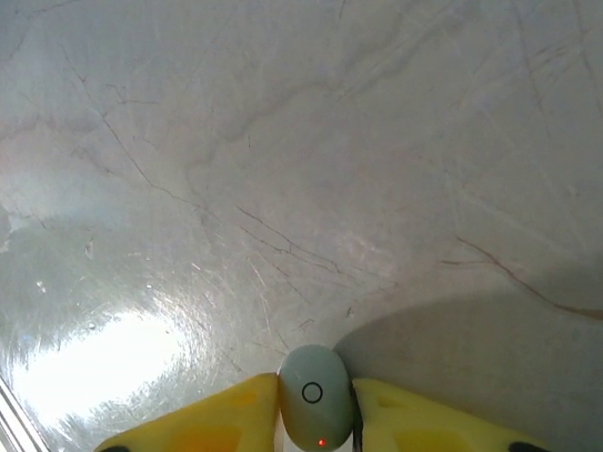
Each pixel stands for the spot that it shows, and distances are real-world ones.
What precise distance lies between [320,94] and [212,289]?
0.062m

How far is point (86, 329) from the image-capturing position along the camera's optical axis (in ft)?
0.595

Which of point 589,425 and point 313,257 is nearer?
point 589,425

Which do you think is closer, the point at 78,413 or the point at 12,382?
the point at 78,413

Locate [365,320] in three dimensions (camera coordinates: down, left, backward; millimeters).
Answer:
(19, -13, -88)

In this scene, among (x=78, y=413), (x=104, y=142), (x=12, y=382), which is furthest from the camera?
(x=12, y=382)

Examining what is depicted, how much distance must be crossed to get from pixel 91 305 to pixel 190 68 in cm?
11.2

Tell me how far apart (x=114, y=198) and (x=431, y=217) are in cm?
10.7

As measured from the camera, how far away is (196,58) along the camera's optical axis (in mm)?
104

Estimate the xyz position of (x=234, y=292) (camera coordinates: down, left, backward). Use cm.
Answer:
(1.7, 1.7, -11.3)

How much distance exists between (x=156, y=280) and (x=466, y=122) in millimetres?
105

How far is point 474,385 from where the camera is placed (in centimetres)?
7.6

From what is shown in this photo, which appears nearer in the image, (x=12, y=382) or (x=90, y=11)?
(x=90, y=11)

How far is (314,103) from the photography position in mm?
85

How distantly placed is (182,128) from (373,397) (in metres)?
0.079

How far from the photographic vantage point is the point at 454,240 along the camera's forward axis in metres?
0.073

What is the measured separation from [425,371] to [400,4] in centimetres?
6.5

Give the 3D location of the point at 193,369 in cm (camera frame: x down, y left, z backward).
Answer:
(4.4, 3.3, -13.4)

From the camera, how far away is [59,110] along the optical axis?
155 mm

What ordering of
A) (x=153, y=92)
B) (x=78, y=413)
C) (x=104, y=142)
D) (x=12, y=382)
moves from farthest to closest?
(x=12, y=382) → (x=78, y=413) → (x=104, y=142) → (x=153, y=92)

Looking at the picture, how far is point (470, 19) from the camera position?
0.211 ft

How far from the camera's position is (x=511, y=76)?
0.062m

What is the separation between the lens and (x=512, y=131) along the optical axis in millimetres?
64
